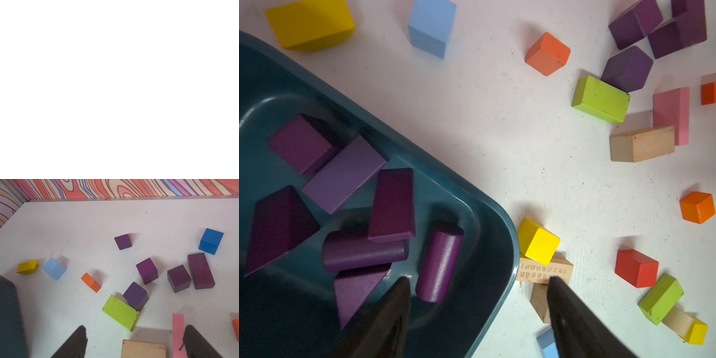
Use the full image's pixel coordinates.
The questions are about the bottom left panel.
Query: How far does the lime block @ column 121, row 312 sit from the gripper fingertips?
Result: About 0.143 m.
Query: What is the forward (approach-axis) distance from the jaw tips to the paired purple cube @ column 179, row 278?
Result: About 0.124 m.
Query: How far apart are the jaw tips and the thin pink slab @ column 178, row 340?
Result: About 0.118 m.
